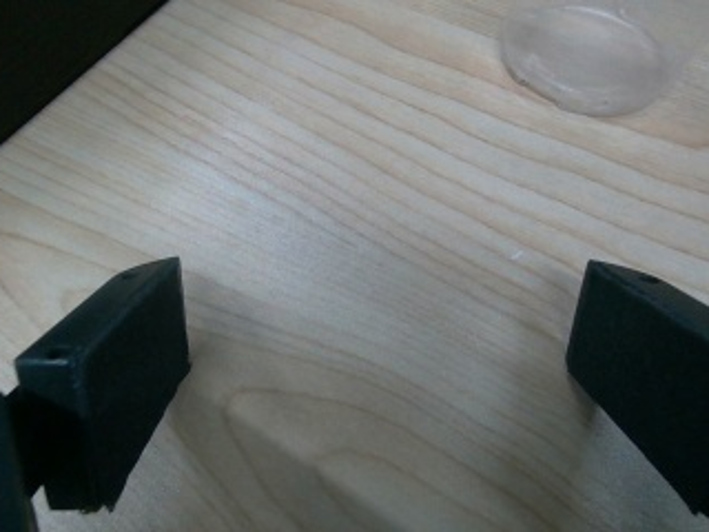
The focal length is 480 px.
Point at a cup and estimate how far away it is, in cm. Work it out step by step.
Position in the image: (599, 52)
Edges: (504, 57), (690, 57)
Span in pixels = 690 - 504 = 186 px
Actual span ≈ 5.6 cm
Depth = focal length · actual span / span in pixels = 480 · 5.6 / 186 = 14.5 cm
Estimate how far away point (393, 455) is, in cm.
9.1
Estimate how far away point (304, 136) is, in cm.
12.9
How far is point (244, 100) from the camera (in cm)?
13.5
